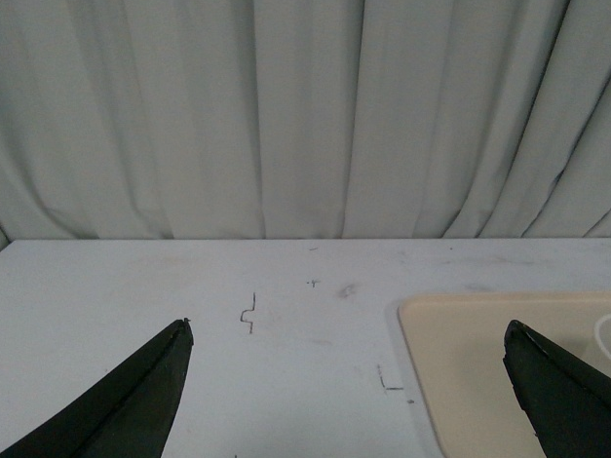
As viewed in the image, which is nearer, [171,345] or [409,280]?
[171,345]

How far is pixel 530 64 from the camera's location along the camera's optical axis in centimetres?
45.0

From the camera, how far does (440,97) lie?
18.68 inches

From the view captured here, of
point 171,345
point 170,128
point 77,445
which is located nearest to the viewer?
point 77,445

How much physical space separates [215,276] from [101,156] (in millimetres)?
218

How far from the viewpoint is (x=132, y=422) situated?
7.2 centimetres

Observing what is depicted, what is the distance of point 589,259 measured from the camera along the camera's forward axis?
56.7 cm

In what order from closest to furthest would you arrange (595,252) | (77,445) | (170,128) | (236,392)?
(77,445), (236,392), (170,128), (595,252)

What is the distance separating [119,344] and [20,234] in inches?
12.63

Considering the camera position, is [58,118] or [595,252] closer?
[58,118]

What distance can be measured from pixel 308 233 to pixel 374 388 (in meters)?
0.275

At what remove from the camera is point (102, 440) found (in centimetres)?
6.4

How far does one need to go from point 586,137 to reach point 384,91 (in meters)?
0.277

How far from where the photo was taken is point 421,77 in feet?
1.497

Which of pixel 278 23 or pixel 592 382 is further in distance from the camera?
pixel 278 23

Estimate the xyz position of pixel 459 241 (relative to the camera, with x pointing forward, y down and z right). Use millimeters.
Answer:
(611, 19, 242)

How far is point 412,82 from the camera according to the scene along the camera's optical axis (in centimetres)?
45.9

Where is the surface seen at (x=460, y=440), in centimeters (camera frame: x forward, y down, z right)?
(32.7, 18.1, 13.3)

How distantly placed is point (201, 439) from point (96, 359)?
0.160 m

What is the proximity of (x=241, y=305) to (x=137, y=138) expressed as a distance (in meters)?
0.257

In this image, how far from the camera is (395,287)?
51.1cm

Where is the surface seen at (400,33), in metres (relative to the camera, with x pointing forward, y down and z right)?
(0.429, -0.215, 0.105)

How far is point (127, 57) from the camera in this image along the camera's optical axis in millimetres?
452
